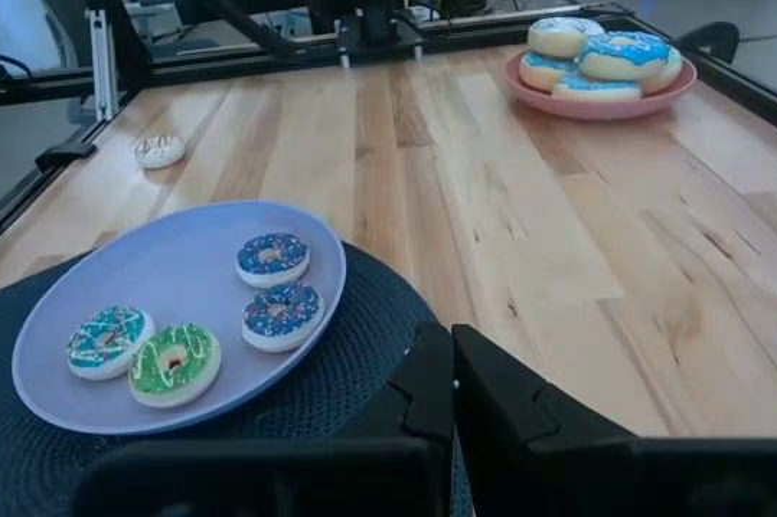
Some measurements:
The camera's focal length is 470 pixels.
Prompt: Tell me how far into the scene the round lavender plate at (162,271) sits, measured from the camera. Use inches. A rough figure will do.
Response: Looks like 13 in.

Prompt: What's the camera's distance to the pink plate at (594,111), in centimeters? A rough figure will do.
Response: The camera is 46 cm from the pink plate at (594,111).

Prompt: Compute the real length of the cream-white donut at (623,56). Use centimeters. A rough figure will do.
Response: 8 cm, roughly.

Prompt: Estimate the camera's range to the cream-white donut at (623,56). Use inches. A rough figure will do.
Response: 18 in, roughly.

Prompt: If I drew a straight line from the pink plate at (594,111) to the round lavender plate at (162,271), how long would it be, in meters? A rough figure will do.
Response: Straight line: 0.41 m.

